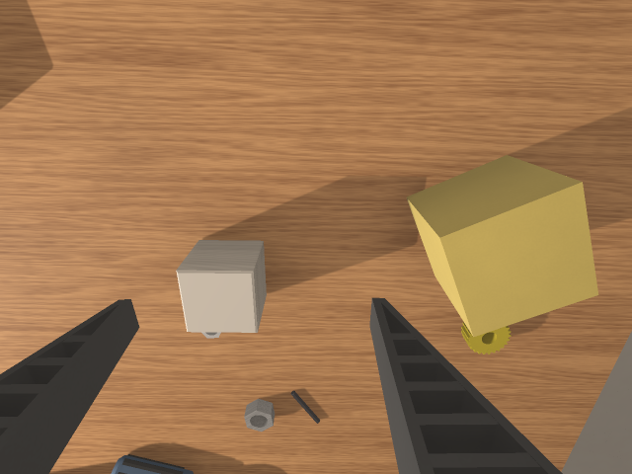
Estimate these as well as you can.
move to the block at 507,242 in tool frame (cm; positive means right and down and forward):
[+9.8, -0.8, +3.4]
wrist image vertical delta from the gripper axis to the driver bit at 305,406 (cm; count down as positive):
+14.9
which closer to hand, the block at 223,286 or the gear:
block
